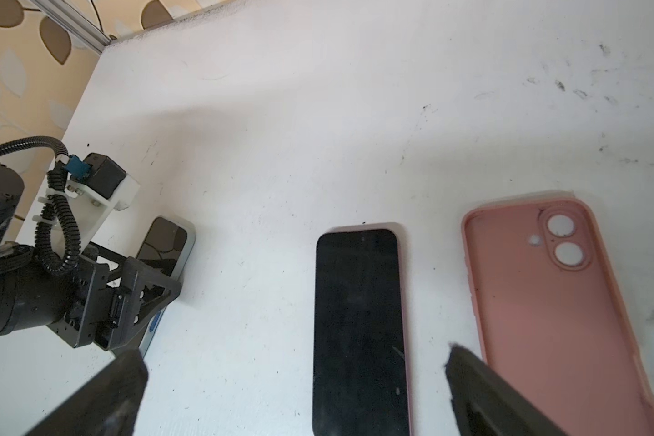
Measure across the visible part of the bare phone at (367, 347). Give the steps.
Real size ≈ 7.0 cm
Opposite edges: (313, 351), (404, 345)
Apparent size = √((404 − 313)² + (351 − 345)²) = 91 px
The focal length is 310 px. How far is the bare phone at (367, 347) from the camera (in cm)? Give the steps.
Depth = focal length × real size ÷ apparent size = 310 × 7.0 ÷ 91 = 23.8 cm
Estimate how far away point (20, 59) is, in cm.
61.5
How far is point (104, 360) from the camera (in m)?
0.355
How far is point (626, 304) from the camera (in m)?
0.178
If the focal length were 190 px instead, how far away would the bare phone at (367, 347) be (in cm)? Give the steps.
Depth = focal length × real size ÷ apparent size = 190 × 7.0 ÷ 91 = 14.6 cm
